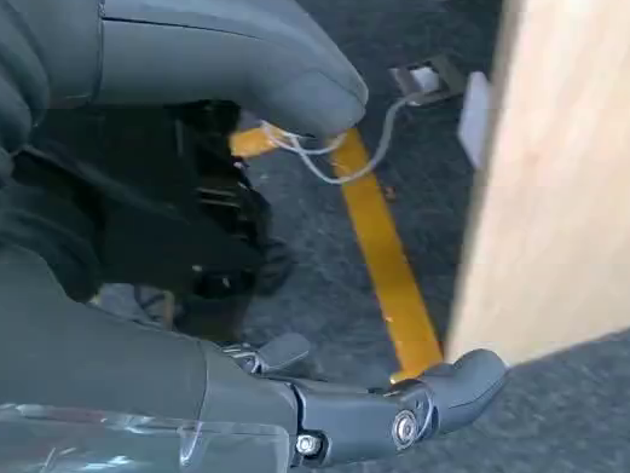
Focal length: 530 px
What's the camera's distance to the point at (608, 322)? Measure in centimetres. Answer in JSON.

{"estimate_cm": 64.5}

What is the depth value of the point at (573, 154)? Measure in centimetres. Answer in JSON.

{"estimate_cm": 30.3}

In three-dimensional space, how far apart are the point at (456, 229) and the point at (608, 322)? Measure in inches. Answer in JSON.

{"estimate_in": 10.9}

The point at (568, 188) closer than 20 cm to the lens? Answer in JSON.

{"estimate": false}

